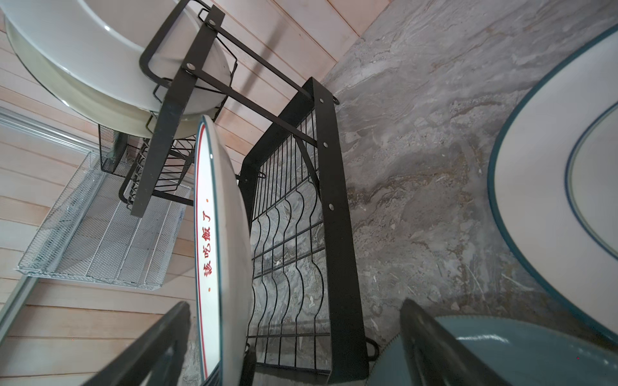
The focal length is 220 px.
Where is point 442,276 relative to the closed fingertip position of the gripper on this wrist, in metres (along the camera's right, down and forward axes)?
(0.132, 0.022, 0.096)

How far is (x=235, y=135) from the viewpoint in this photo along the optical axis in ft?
2.331

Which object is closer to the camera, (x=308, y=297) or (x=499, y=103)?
(x=499, y=103)

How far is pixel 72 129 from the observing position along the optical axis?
0.708 m

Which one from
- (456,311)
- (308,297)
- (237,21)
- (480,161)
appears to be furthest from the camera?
(237,21)

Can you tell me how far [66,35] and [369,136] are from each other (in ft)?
1.080

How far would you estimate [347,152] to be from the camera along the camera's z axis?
0.351 meters

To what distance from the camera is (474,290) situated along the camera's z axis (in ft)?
0.562

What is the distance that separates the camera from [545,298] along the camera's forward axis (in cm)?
14.1

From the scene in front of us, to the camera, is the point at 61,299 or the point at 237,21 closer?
the point at 237,21

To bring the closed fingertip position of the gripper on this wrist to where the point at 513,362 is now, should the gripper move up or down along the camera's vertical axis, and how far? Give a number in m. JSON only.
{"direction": "down", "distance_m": 0.049}

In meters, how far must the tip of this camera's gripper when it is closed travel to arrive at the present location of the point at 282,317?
0.293

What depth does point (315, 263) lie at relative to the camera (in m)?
0.327

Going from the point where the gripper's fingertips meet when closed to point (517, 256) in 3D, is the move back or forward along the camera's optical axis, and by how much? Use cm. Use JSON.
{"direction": "forward", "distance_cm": 4.7}

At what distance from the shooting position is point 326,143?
0.311 m

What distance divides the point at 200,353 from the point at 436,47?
1.231 ft

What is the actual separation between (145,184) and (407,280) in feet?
1.089

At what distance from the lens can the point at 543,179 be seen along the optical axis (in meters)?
0.160

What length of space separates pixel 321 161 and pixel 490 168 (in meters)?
0.165

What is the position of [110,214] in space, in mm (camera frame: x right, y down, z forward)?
(-584, 75, 691)

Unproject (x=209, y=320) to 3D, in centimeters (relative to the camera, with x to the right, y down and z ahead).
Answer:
(-3.6, 5.2, 9.2)

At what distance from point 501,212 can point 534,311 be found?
0.062m

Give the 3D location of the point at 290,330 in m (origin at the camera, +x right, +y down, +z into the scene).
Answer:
(-0.005, 0.198, 0.325)

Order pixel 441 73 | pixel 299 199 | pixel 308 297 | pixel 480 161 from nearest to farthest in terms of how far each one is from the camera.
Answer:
1. pixel 480 161
2. pixel 441 73
3. pixel 308 297
4. pixel 299 199

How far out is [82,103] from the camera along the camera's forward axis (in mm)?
200

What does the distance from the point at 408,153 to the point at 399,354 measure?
193 millimetres
